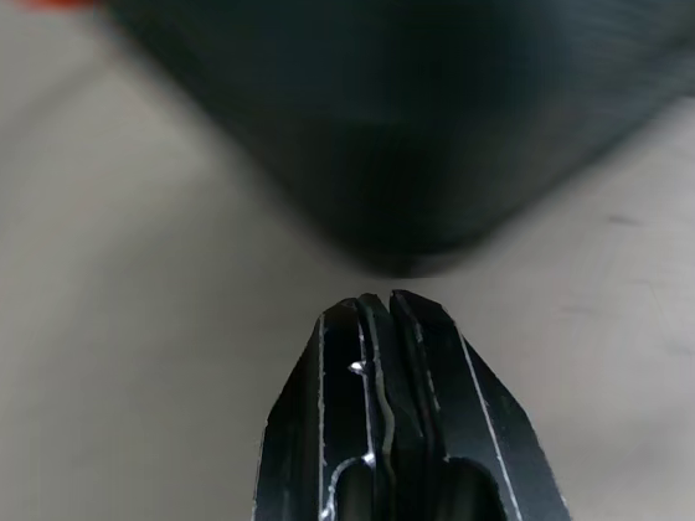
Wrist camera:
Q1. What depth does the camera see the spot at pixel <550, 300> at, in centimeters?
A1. About 10.2 cm

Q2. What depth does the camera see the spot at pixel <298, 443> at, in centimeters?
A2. About 6.1 cm

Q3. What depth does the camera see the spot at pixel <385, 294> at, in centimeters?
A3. About 9.5 cm

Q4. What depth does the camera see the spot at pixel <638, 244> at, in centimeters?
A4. About 10.5 cm

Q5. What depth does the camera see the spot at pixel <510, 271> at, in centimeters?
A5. About 10.3 cm

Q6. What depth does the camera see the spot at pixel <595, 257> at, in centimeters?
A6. About 10.4 cm

